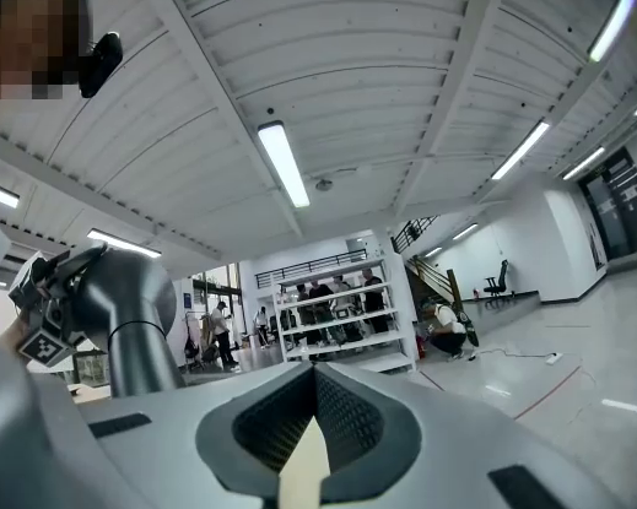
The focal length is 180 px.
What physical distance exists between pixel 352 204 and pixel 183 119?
2779 millimetres

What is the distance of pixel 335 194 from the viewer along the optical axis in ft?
9.688

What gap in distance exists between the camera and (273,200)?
107.79 inches

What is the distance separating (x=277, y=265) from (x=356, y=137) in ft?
15.051

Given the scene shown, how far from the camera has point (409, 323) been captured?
2.897 m

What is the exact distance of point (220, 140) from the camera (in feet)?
5.153

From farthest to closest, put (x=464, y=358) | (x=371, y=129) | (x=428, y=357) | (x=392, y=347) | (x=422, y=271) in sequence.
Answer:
1. (x=422, y=271)
2. (x=392, y=347)
3. (x=428, y=357)
4. (x=464, y=358)
5. (x=371, y=129)

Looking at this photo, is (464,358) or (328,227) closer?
(464,358)

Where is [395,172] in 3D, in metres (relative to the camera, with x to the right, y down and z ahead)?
(1.176, -1.267, 2.646)

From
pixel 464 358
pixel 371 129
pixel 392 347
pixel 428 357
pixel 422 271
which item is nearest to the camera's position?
pixel 371 129

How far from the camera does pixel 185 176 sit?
1816 millimetres

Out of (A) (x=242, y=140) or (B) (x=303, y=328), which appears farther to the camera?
(B) (x=303, y=328)

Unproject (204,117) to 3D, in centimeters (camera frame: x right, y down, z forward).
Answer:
(-98.1, -122.2, 129.0)

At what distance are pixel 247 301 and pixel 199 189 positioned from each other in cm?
426.8

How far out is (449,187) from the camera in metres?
3.221

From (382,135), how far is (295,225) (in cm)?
191.9

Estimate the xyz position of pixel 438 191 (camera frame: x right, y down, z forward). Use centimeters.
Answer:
(242.7, -129.7, 335.9)

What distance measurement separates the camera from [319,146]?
1.984 m

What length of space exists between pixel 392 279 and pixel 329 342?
5.072 ft

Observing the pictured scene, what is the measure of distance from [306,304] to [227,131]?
2.543 m

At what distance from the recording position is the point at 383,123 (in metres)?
1.792

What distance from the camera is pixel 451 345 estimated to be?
2.386 m

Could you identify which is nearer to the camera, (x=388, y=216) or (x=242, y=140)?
(x=242, y=140)
